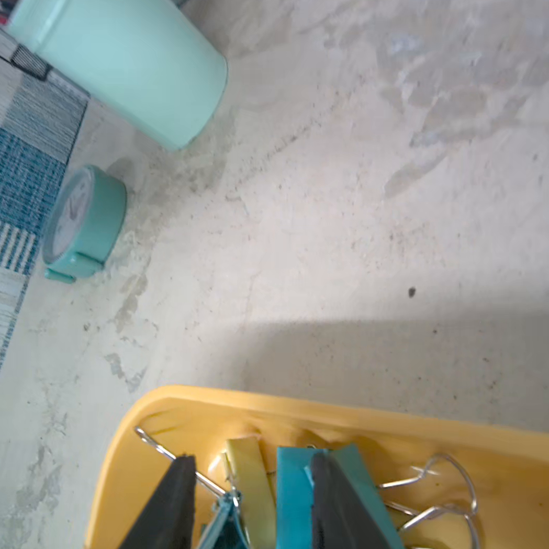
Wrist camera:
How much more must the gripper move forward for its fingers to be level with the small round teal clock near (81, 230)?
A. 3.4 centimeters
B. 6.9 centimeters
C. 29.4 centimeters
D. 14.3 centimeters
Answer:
C
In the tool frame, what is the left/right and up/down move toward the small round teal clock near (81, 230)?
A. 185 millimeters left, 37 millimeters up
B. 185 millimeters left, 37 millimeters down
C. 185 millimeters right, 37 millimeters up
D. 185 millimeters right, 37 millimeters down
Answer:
B
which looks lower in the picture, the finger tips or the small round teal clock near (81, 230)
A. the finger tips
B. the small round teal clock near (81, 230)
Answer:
A
